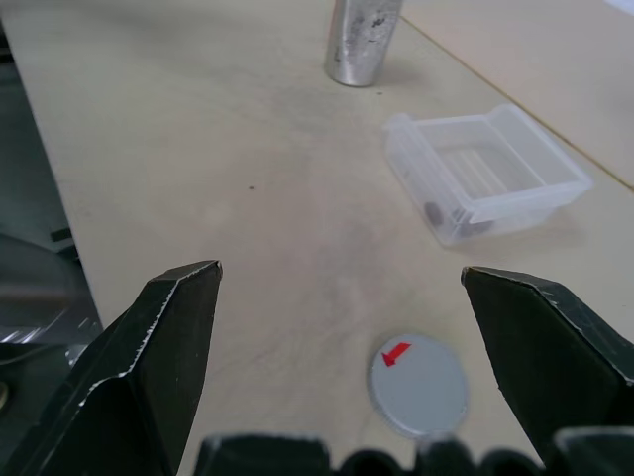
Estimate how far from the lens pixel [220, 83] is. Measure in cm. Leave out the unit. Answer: 35.9
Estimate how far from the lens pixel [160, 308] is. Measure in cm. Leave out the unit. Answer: 6.9
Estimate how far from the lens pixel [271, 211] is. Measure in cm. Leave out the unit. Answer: 27.1
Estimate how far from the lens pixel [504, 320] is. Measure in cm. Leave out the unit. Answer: 8.5
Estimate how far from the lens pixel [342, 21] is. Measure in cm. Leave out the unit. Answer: 33.3
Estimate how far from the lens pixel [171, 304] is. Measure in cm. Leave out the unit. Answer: 7.1
